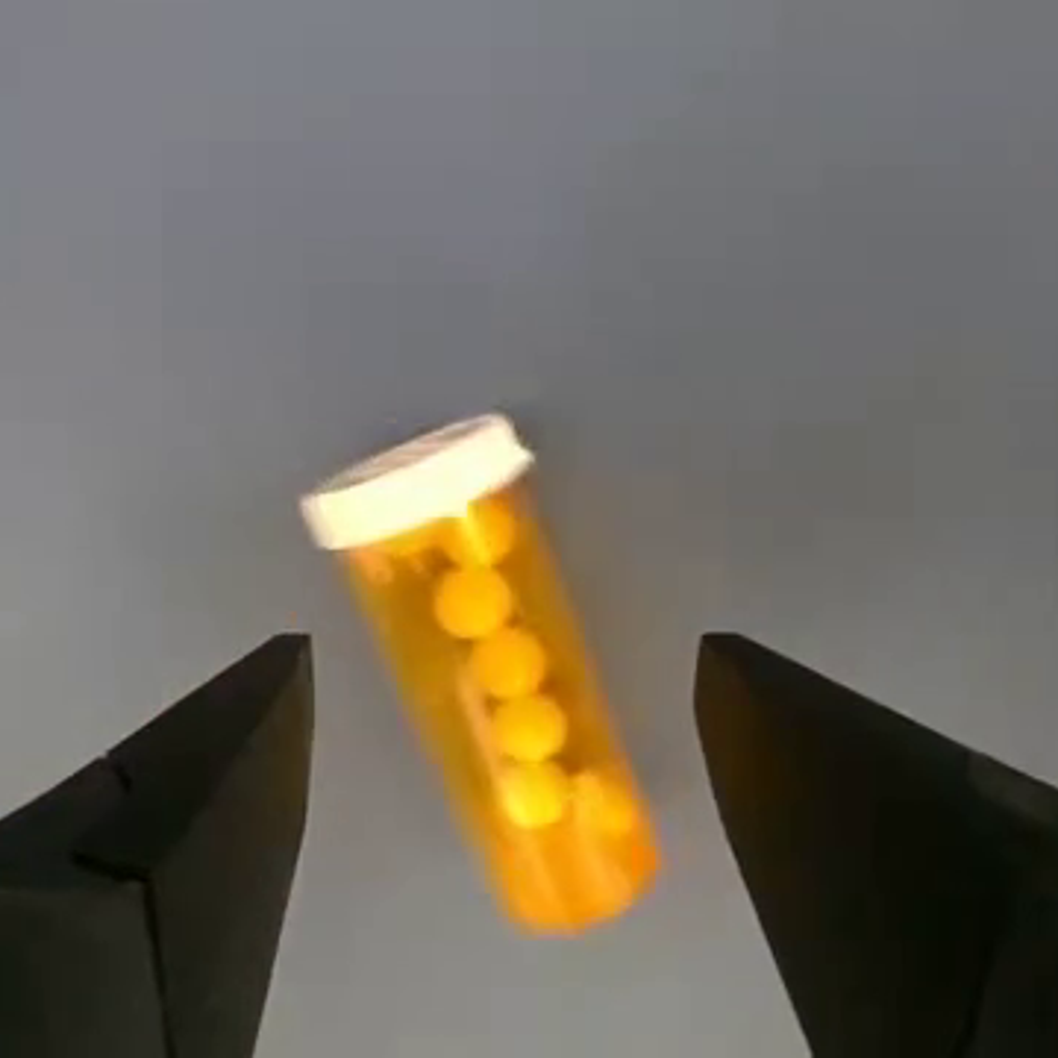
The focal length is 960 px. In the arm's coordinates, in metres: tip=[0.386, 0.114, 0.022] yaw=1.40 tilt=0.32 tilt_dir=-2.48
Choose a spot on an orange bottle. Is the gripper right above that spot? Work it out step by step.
Orange bottle: pixel (489, 674)
Going straight down, the gripper lands at: (540, 664)
Offset right in the picture ~ -0.006 m
Offset up in the picture ~ -0.001 m
Picture right, in the arm's axes = (cos(yaw), sin(yaw)) = (cos(1.40), sin(1.40)) = (0.170, 0.985)
Picture up, in the arm's axes = (-sin(yaw), cos(yaw)) = (-0.985, 0.170)
Move = offset right * picture right + offset up * picture up = -0.006 * (0.170, 0.985) + (-0.001) * (-0.985, 0.170) = (0.000, -0.006) m
New position = tip + move = (0.386, 0.114) + (0.000, -0.006) = (0.386, 0.108) m
Distance to move = sqrt(0.000**2 + (-0.006)**2) = 0.006 m
Lined up (within 0.02 m)? 0.006 < 0.02, so yes
